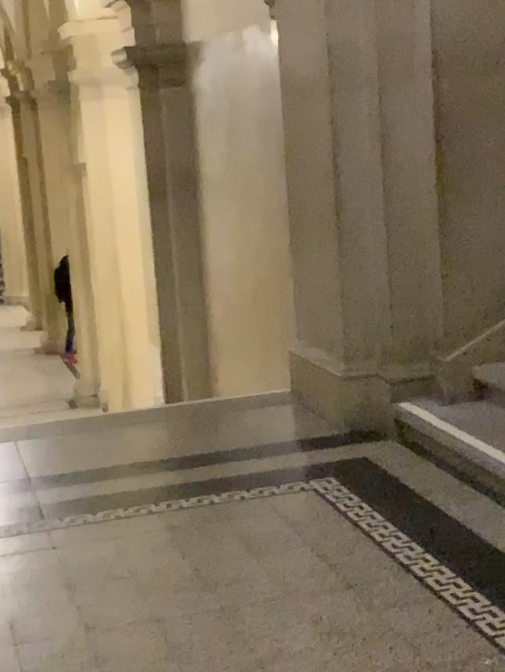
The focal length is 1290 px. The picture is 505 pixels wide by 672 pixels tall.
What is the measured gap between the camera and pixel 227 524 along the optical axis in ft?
14.8

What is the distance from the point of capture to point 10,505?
4.88 metres

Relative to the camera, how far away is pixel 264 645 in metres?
3.51

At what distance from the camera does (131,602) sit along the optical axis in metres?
3.87

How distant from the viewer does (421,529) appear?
4.34 meters

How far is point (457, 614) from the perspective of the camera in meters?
3.62
